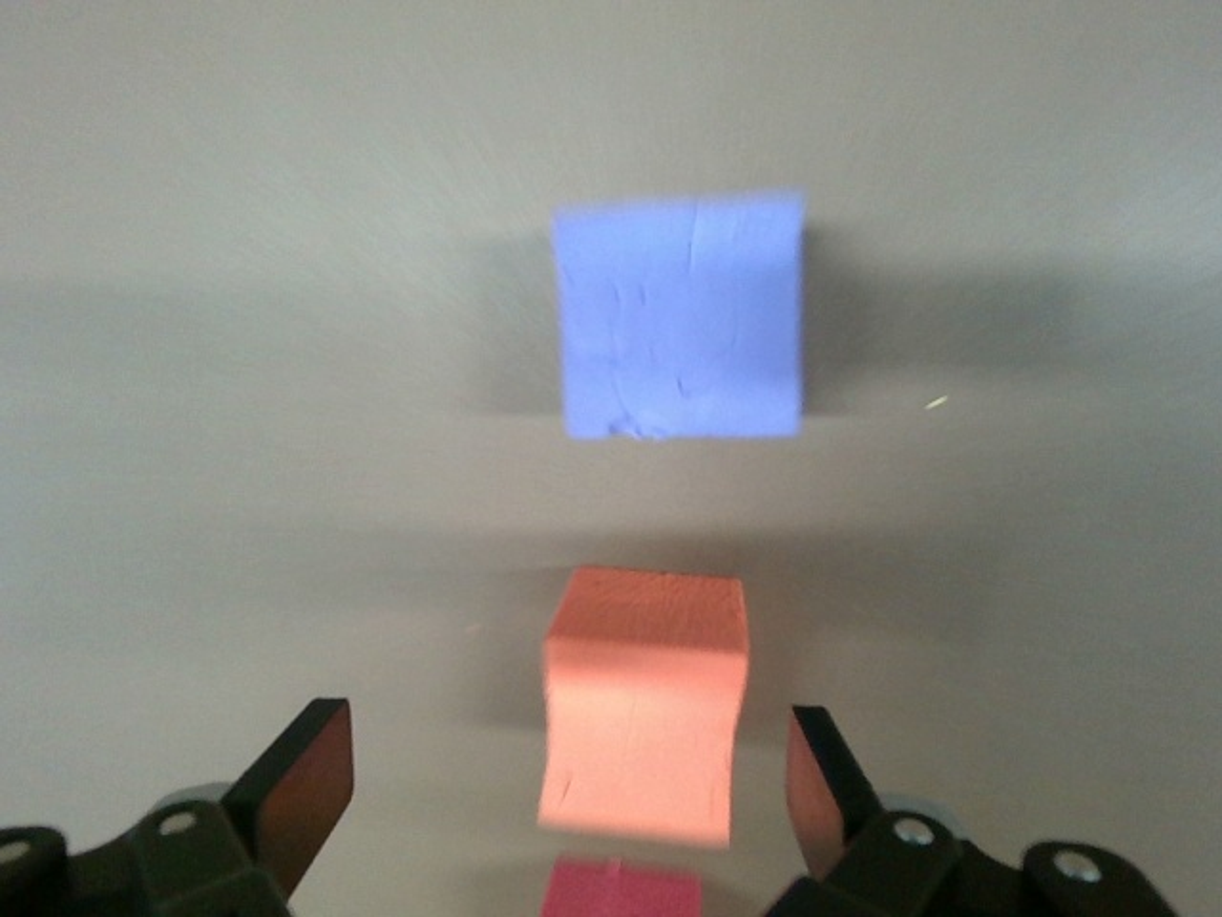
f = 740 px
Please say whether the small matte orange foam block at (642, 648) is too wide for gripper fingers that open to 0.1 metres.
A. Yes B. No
B. No
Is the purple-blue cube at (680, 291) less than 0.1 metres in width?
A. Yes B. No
A. Yes
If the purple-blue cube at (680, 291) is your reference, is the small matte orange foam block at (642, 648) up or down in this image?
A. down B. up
A. down
